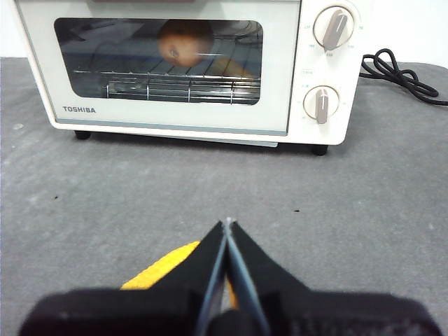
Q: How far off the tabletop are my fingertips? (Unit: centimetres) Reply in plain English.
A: The tool tip's height over the tabletop is 11.4 cm.
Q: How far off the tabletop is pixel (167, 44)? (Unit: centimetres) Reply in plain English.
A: Measured up from the tabletop, pixel (167, 44) is at 13.1 cm.
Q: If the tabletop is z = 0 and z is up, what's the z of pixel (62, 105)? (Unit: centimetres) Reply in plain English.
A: Measured up from the tabletop, pixel (62, 105) is at 5.6 cm.
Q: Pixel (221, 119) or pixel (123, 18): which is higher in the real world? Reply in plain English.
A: The one that's higher is pixel (123, 18).
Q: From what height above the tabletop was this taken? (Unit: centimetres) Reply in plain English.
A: The camera is 21.0 cm above the tabletop.
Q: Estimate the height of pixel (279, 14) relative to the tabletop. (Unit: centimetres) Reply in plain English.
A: Measured up from the tabletop, pixel (279, 14) is at 16.3 cm.
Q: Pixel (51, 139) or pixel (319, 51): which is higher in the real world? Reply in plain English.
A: Of pixel (51, 139) and pixel (319, 51), pixel (319, 51) is higher.
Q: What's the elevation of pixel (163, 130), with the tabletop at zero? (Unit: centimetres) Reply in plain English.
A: Measured up from the tabletop, pixel (163, 130) is at 3.3 cm.
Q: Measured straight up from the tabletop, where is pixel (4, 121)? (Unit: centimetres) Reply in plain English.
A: Measured up from the tabletop, pixel (4, 121) is at 0.0 cm.
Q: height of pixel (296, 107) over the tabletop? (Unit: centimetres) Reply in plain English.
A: Measured up from the tabletop, pixel (296, 107) is at 7.2 cm.
